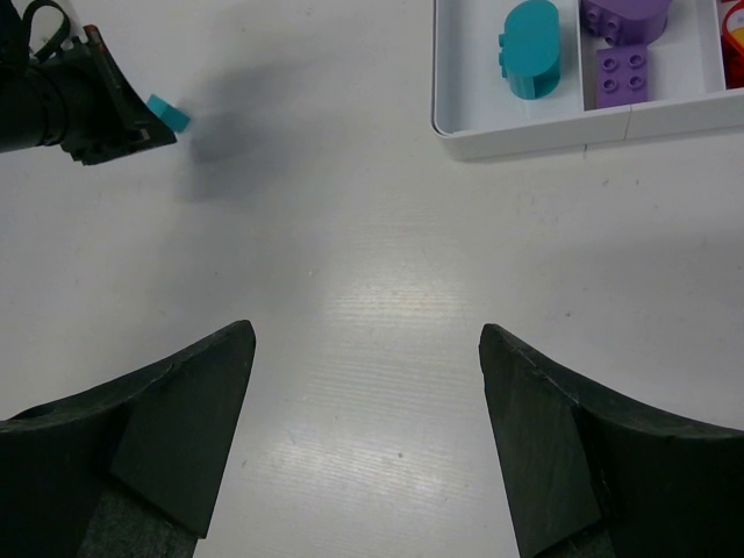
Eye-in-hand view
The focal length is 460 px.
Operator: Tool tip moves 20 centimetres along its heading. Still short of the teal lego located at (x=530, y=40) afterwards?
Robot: Yes
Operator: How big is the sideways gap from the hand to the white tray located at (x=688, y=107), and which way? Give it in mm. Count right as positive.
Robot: 195
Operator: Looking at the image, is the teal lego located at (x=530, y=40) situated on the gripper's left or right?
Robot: right
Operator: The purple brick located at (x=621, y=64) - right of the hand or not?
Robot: Yes
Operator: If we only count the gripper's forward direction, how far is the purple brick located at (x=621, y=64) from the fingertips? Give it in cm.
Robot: 23.4
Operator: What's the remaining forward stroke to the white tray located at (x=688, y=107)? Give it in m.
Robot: 0.182
